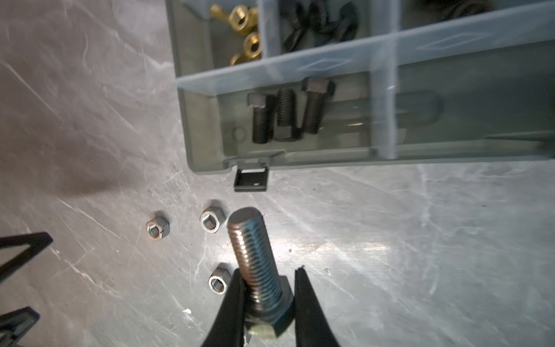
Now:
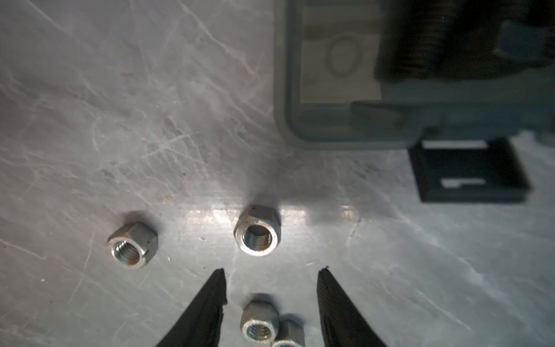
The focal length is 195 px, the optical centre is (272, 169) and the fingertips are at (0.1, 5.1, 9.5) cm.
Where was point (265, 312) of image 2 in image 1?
[221, 273]
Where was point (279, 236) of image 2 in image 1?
[222, 221]
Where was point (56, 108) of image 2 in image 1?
[132, 162]
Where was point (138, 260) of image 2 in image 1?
[158, 235]
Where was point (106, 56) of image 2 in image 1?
[151, 140]
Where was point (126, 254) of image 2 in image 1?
[153, 231]
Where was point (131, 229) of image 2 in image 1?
[156, 218]
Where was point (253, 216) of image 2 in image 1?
[207, 211]
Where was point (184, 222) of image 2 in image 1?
[181, 216]
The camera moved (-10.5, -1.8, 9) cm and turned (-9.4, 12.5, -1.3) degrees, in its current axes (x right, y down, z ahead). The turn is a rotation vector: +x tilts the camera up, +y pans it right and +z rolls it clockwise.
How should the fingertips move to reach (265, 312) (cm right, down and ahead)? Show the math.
In image 1: (221, 273)
Lens distortion: small
Without the rotation = (221, 273) rotated by (9.4, -12.5, 1.3) degrees = (176, 240)
Parallax in x = 176 - 265 = -89 px
Pixels from centre = 176 - 272 = -96 px
Depth = (focal length × move right - pixels from centre × move ahead) / parallax = (195 × (-10.5) - (-96) × 9) / (-89) = (-2047.5 - (-864)) / (-89) = -1183.5 / (-89) = 13.3 cm
Right of the camera ≈ -0.5 cm
Down from the camera ≈ 9.1 cm
From the fingertips = (right, down, depth) - fingertips = (-0.5, 9.1, 13.3) - (0.1, 5.1, 9.5) = (-0.6, 4.0, 3.8) cm
Between the fingers? no
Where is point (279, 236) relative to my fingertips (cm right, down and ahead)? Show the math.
In image 1: (222, 221)
Lens distortion: small
Without the rotation = (222, 221) rotated by (9.4, -12.5, 1.3) degrees = (175, 189)
Parallax in x = 175 - 279 = -104 px
Pixels from centre = 175 - 272 = -97 px
Depth = (focal length × move right - pixels from centre × move ahead) / parallax = (195 × (-10.5) - (-97) × 9) / (-104) = (-2047.5 - (-873)) / (-104) = -1174.5 / (-104) = 11.3 cm
Right of the camera ≈ 0.5 cm
Down from the camera ≈ 3.6 cm
From the fingertips = (right, down, depth) - fingertips = (0.5, 3.6, 11.3) - (0.1, 5.1, 9.5) = (0.4, -1.5, 1.8) cm
Between the fingers? no
